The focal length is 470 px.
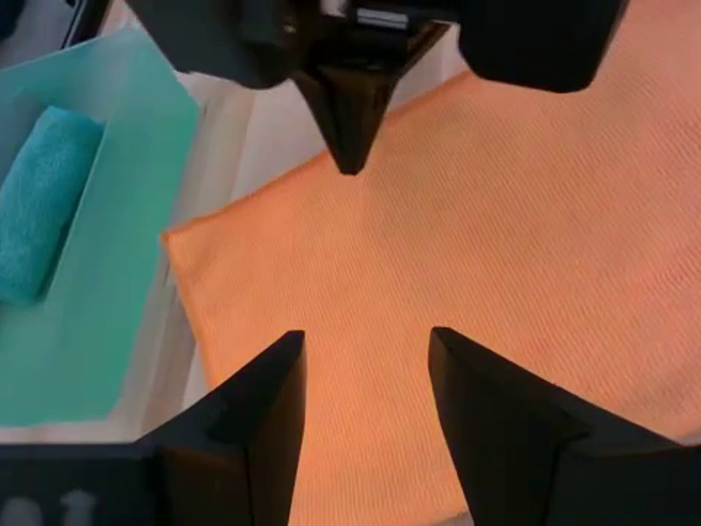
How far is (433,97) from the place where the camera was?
26.6cm

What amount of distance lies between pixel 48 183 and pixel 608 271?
0.37 meters

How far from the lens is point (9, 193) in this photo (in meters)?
0.34

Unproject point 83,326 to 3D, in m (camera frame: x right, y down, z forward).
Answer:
(-0.151, 0.036, 0.256)

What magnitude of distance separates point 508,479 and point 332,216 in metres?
0.20

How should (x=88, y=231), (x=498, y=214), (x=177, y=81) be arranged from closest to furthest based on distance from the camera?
(x=498, y=214)
(x=88, y=231)
(x=177, y=81)

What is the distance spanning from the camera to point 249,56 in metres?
0.13

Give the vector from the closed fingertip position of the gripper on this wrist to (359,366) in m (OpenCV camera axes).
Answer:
(0.001, 0.029, 0.117)

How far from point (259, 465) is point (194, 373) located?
21.8 centimetres

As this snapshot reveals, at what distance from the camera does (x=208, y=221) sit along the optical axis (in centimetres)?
30.1

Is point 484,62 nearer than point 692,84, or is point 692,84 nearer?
point 484,62

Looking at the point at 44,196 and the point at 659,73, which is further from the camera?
the point at 44,196

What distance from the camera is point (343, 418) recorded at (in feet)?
0.72

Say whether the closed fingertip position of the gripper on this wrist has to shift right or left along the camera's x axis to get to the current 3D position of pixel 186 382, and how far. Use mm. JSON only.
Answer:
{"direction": "left", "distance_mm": 97}

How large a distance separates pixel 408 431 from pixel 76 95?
354 millimetres

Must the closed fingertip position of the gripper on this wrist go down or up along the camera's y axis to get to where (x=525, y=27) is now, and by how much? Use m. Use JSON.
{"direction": "up", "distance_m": 0.083}

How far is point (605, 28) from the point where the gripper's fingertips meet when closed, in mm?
100

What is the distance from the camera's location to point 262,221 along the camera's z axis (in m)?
0.28

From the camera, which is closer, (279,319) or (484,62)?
(484,62)

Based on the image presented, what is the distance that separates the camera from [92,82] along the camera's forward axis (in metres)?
0.34

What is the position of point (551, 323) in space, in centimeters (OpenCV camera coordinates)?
(8.3, 2.5, 20.1)

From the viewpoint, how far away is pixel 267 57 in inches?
5.23

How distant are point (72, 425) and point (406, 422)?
21.7cm

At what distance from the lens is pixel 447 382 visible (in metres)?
0.09

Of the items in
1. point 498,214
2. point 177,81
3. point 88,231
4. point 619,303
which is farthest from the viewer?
point 177,81

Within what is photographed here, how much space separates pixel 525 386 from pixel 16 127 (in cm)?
44.4

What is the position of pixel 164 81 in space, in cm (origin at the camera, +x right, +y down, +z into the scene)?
(-12.7, -12.4, 31.5)
